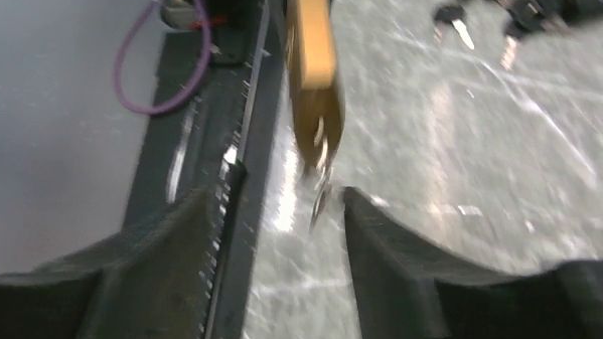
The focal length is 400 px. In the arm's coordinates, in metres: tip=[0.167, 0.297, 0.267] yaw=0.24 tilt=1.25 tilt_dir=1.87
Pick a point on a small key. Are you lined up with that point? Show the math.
Small key: at (449, 14)
Where the gripper would land if it went straight down: (333, 261)
Offset right in the picture ≈ 0.141 m
Offset up in the picture ≈ 0.263 m
Picture right, in the arm's axes = (cos(yaw), sin(yaw)) = (cos(0.24), sin(0.24)) = (0.971, 0.238)
Picture up, in the arm's axes = (-sin(yaw), cos(yaw)) = (-0.238, 0.971)
Move = offset right × picture right + offset up × picture up = 0.141 × (0.971, 0.238) + 0.263 × (-0.238, 0.971) = (0.074, 0.289) m
Target = tip + move = (0.167, 0.297) + (0.074, 0.289) = (0.241, 0.586) m
Distance to move = √(0.074² + 0.289²) = 0.298 m
Lined up (within 0.02 m)? 0.298 ≥ 0.02, so no
